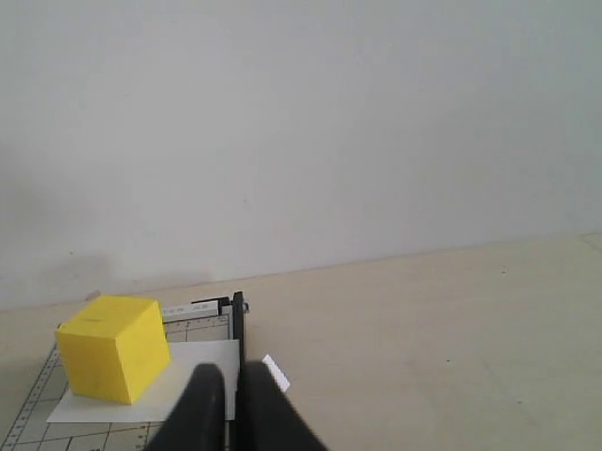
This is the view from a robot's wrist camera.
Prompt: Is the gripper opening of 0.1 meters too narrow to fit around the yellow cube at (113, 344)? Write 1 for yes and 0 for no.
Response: 0

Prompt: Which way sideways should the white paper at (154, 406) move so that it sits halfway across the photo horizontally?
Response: right

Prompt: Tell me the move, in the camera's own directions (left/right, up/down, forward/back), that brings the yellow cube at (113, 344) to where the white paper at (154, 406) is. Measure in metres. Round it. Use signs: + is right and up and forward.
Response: 0.03, -0.05, 0.02

